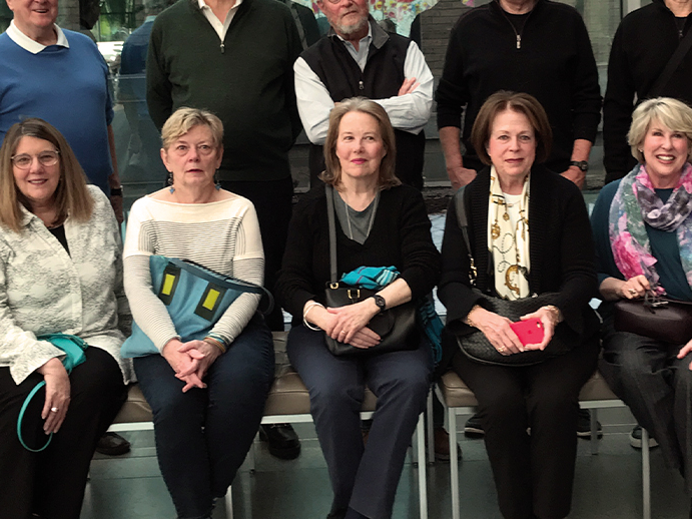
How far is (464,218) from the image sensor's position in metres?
3.76

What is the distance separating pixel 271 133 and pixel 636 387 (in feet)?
5.33

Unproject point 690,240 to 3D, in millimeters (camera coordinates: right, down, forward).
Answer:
(1127, -60, 3701)

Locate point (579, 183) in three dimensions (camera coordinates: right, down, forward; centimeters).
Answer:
(85, -28, 414)

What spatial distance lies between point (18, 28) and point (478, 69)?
1.70 m

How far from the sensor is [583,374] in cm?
361

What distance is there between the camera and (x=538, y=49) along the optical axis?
4.16 m

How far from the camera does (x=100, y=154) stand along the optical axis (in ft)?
13.9

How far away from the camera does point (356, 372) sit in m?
3.62

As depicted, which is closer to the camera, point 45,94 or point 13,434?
point 13,434

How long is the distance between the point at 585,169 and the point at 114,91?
2439 mm

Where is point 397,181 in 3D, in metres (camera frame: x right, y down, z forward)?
(0.17, -0.26, 3.83)

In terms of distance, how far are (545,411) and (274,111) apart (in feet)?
5.09

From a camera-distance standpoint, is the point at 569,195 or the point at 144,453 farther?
the point at 144,453

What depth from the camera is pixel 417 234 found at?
3.78 metres

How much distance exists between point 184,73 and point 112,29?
137 cm

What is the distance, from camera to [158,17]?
173 inches

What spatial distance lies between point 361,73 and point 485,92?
0.47 metres

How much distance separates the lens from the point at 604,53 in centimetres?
538

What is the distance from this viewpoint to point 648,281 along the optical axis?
3709mm
